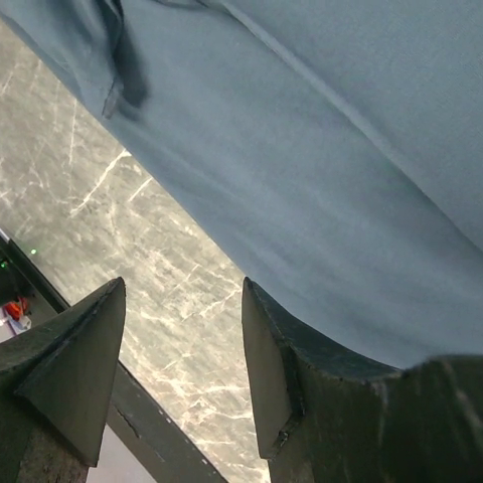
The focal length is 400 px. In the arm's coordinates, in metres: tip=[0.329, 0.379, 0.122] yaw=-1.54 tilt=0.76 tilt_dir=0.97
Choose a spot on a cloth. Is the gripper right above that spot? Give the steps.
Cloth: at (330, 136)
Going straight down, the gripper lands at: (297, 209)
Gap right in the picture ≈ 0.012 m
Gap up in the picture ≈ 0.042 m
Picture right, in the arm's axes = (cos(yaw), sin(yaw)) = (cos(-1.54), sin(-1.54)) = (0.031, -1.000)
Picture up, in the arm's axes = (-sin(yaw), cos(yaw)) = (1.000, 0.031)
Move = gap right * picture right + gap up * picture up = 0.012 * (0.031, -1.000) + 0.042 * (1.000, 0.031) = (0.042, -0.011) m
Goal = tip + move = (0.329, 0.379) + (0.042, -0.011) = (0.371, 0.368) m
Distance to move = sqrt(0.042^2 + (-0.011)^2) = 0.043 m
Lined up (within 0.02 m)? 0.043 >= 0.02, so no
